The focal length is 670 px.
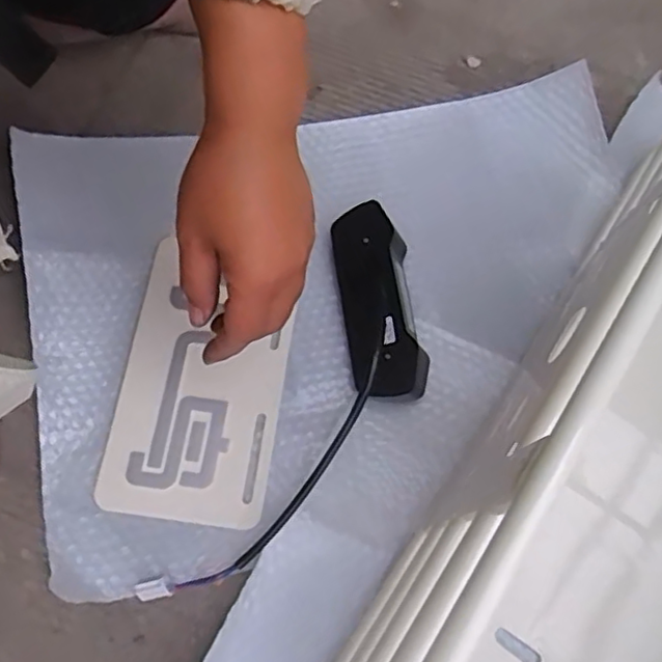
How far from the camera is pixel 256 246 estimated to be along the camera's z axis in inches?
14.00

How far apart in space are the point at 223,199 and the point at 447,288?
0.248 m

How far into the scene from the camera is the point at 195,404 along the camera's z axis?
50.2cm

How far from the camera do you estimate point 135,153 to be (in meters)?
0.560

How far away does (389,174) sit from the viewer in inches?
22.80

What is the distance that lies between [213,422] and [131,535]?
0.313 feet

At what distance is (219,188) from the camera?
350 mm

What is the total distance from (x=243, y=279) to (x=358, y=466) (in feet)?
0.625

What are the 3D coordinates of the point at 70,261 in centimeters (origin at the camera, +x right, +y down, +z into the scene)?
(-20.0, -5.3, 51.6)

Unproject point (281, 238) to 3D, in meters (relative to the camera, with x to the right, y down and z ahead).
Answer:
(-0.027, -0.050, 0.362)

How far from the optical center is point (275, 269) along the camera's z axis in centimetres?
36.5

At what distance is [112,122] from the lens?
0.618m

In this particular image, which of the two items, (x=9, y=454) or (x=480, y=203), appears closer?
(x=9, y=454)

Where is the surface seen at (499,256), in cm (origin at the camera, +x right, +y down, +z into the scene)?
(13.9, -6.1, 55.4)

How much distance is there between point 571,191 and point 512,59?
0.166 m

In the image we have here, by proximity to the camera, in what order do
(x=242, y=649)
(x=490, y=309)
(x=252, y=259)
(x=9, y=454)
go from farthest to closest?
(x=490, y=309)
(x=9, y=454)
(x=242, y=649)
(x=252, y=259)

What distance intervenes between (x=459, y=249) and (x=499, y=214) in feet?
0.164

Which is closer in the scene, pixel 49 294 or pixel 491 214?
pixel 49 294

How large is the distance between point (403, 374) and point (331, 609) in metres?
0.169

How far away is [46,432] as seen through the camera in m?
0.479

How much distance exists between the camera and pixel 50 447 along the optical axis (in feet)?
1.575

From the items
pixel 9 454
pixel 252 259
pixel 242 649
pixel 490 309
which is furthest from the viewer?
pixel 490 309

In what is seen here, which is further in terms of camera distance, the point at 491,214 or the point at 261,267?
the point at 491,214
